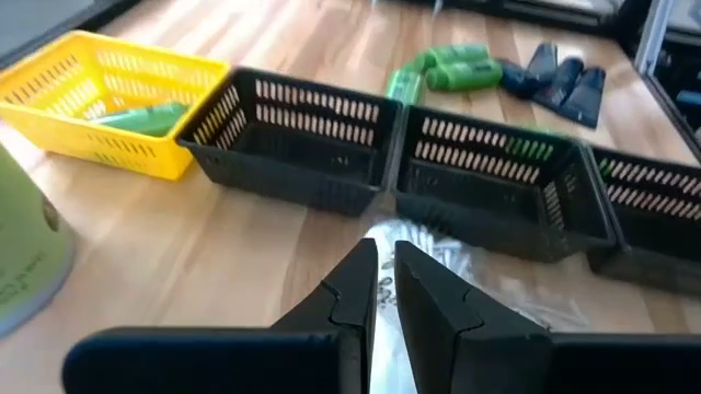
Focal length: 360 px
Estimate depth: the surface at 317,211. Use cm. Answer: 27.4 centimetres
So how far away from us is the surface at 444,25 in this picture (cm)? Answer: 50.7 centimetres
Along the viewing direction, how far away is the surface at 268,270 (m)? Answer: 0.241 metres
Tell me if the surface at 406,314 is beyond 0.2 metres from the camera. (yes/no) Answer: no
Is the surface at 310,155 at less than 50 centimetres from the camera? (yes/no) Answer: yes
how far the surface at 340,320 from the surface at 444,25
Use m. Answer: 0.539 metres
